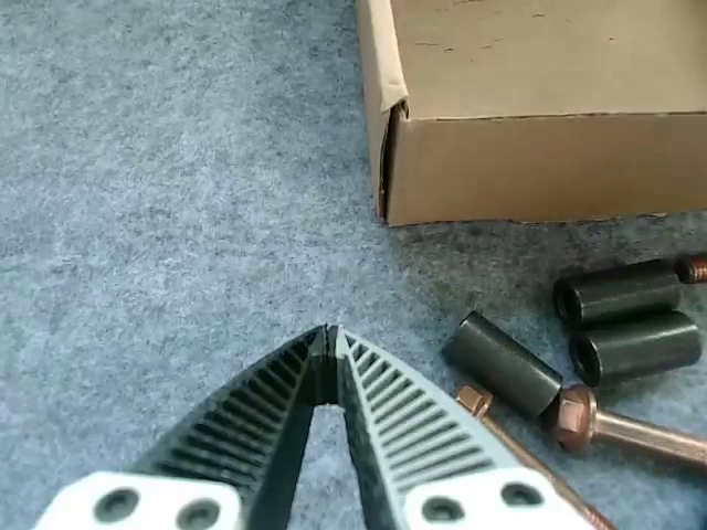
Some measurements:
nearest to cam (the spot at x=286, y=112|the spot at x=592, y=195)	The spot at x=592, y=195.
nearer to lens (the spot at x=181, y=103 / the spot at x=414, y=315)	The spot at x=414, y=315.
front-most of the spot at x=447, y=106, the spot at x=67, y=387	The spot at x=67, y=387.
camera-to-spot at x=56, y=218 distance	0.188 meters.
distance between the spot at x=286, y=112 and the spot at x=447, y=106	0.065 meters.
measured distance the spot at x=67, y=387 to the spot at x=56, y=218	0.065 meters.
